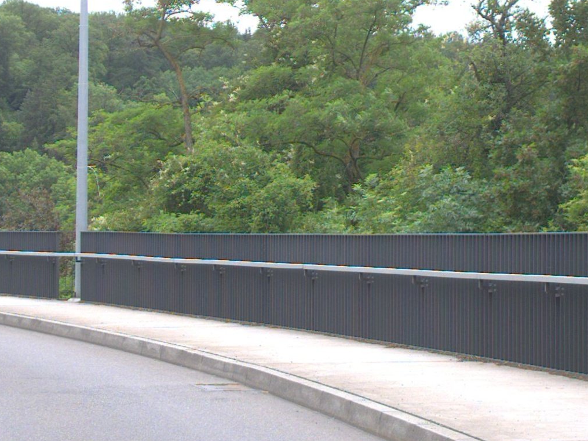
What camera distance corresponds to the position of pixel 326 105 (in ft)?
128

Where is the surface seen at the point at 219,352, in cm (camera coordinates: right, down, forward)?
(-83, 146, 2211)

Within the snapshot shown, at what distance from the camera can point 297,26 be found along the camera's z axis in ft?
155

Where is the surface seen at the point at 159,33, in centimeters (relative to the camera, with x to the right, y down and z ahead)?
(-320, -441, 4708)

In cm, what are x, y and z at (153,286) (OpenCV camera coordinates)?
(-240, 112, 3386)

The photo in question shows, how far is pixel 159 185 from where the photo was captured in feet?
153

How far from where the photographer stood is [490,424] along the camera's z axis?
45.4 ft

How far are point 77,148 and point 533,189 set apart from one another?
72.8ft

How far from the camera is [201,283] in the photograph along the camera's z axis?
31.8m

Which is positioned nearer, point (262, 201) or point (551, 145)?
point (551, 145)

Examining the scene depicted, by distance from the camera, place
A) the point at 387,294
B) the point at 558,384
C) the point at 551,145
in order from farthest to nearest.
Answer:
the point at 551,145
the point at 387,294
the point at 558,384

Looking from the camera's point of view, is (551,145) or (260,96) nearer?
(551,145)

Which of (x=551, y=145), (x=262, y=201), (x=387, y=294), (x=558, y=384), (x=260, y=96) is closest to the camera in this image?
(x=558, y=384)

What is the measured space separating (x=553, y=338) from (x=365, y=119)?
1879 cm

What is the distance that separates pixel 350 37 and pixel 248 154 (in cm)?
468

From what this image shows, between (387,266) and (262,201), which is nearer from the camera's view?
(387,266)

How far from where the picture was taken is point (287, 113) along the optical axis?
40.8 meters

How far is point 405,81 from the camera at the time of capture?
146 feet

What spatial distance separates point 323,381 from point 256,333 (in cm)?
812

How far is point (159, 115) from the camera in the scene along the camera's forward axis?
4895 centimetres

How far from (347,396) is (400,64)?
93.1 feet

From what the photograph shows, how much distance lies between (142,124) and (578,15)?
23.3 meters

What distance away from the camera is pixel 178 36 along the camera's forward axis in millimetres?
48013
